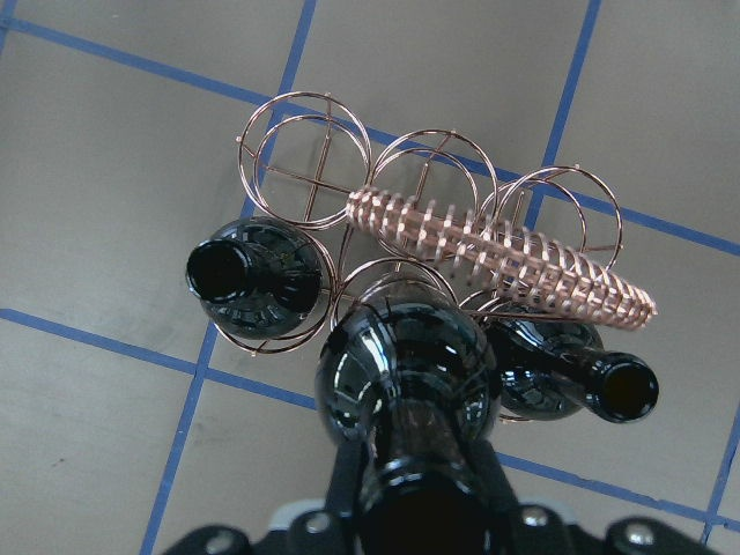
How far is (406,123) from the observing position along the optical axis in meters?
0.463

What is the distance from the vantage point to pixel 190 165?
0.460 m

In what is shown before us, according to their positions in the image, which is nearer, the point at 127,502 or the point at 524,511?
the point at 524,511

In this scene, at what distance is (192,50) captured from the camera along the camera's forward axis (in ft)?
1.498

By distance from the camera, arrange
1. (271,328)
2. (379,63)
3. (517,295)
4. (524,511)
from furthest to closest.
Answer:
1. (379,63)
2. (271,328)
3. (517,295)
4. (524,511)

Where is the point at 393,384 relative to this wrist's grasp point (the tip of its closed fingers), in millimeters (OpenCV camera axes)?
(-5, -24, 14)

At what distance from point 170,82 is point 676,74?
0.442 m

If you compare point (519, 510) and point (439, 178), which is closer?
point (519, 510)

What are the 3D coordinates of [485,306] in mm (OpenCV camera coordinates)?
(72, 22, 355)

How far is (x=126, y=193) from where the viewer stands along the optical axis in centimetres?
45.9

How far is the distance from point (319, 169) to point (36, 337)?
0.935 feet

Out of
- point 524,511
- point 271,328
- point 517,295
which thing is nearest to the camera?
point 524,511

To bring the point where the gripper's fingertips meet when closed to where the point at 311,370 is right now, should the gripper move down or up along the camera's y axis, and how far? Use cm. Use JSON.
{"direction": "down", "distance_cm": 2.5}

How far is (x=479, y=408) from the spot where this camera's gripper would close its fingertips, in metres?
0.043

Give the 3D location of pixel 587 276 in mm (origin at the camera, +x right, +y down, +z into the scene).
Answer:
(58, 1, 147)

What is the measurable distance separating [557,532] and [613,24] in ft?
1.581

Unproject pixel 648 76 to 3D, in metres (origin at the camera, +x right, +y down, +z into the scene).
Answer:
(0.239, -0.174, 0.469)

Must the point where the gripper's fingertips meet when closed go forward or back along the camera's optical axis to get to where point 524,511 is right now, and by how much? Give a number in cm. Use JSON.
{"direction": "back", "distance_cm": 4.6}

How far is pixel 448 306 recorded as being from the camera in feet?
0.666

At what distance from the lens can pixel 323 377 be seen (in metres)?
0.204

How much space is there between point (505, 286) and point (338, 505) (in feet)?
0.230

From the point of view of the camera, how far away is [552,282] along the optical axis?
144 mm

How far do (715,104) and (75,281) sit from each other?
0.582 metres

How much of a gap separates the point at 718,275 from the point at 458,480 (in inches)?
18.37

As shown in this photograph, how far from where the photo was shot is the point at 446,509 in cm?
11.1

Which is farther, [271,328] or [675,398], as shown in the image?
[675,398]

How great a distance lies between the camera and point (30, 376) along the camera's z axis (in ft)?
1.515
